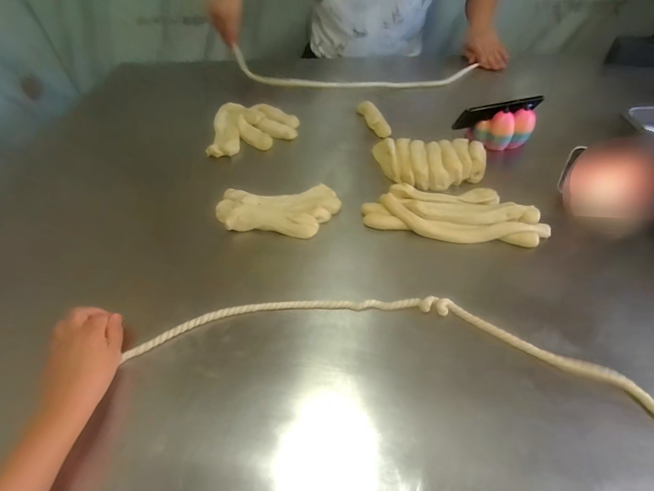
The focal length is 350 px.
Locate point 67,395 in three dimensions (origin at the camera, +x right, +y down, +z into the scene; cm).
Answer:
(-27.2, 15.7, 35.4)

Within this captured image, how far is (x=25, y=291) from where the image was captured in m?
0.722

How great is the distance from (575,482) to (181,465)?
0.393 meters

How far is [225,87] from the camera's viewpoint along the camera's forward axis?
1251 mm

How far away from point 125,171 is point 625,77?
142.6cm

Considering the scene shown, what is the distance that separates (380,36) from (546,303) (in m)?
1.002

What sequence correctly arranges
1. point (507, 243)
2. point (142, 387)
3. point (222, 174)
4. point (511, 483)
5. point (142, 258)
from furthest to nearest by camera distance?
point (142, 258) > point (222, 174) > point (507, 243) > point (142, 387) > point (511, 483)

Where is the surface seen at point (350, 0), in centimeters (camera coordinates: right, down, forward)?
(6.7, -70.3, 103.6)

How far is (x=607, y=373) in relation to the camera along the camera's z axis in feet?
1.271

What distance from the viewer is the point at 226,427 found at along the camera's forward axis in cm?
38.2

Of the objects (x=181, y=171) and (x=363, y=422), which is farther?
(x=181, y=171)

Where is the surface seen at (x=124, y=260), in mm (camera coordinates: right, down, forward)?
(-565, 42, 958)

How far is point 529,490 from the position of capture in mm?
334

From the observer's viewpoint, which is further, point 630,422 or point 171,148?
point 171,148

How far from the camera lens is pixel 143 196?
974 mm

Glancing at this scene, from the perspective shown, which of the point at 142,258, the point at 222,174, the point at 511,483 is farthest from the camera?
the point at 142,258

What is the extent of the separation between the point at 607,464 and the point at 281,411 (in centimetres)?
32.8

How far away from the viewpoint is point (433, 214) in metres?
0.561

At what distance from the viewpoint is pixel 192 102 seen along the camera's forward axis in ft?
3.789

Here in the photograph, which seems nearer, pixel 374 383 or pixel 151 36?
pixel 374 383

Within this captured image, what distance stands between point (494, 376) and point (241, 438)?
0.968 ft

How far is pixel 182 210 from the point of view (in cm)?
107.4

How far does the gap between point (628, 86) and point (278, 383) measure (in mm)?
1287
